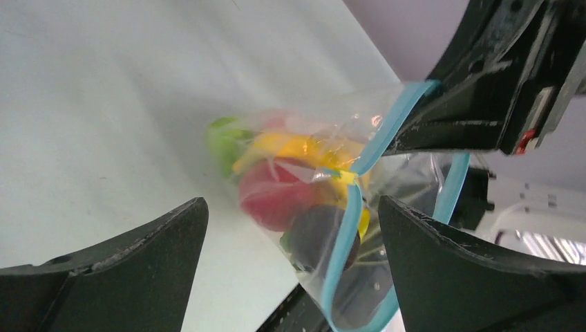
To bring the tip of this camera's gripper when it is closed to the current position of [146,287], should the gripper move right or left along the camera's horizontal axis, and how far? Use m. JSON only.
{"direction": "left", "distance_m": 0.043}

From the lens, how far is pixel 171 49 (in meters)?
0.402

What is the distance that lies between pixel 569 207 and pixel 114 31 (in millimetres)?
593

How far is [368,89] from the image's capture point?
572mm

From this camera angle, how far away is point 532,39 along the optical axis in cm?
15.8

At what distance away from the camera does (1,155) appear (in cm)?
28.5

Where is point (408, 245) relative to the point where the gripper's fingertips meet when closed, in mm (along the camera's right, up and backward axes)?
(44, -10, 39)

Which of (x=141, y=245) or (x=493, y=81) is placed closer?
(x=141, y=245)

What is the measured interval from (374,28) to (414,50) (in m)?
0.103

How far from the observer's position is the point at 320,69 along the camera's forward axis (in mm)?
526

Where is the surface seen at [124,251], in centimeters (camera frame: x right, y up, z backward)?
(-4.7, -2.3, -8.1)

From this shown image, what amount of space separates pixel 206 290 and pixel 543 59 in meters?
0.356

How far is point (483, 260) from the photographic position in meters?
0.070

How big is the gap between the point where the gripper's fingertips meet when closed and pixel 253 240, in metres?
0.247

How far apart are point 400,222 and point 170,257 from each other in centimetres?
8.8

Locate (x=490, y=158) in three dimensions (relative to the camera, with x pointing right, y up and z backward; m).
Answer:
(0.441, 0.019, -0.667)

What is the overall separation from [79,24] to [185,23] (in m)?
0.129

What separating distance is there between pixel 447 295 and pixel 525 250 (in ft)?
2.454

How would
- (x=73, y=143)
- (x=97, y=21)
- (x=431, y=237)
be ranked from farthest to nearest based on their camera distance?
1. (x=97, y=21)
2. (x=73, y=143)
3. (x=431, y=237)

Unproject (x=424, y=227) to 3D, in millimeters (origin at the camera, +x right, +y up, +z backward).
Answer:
(44, -20, -100)

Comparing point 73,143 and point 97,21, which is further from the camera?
point 97,21

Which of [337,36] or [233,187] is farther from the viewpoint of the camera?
[337,36]

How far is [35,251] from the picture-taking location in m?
0.276

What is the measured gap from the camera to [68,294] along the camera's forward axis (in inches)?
2.29

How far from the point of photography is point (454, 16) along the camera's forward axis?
563mm

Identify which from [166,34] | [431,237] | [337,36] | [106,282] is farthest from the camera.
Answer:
[337,36]

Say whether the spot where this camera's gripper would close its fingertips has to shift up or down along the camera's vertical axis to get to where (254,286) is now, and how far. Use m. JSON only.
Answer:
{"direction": "down", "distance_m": 0.128}
